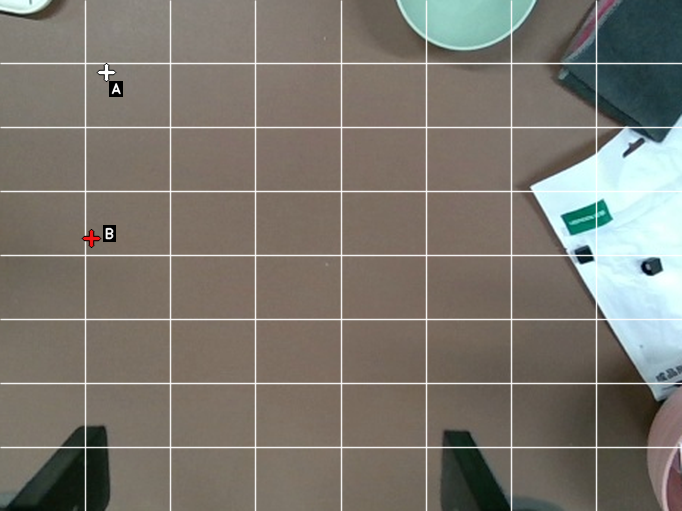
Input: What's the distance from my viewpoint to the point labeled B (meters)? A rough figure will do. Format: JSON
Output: {"answer_m": 0.57}
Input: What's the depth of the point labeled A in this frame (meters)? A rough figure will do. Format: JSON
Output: {"answer_m": 0.53}
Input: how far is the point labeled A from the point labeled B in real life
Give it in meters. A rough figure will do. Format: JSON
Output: {"answer_m": 0.17}
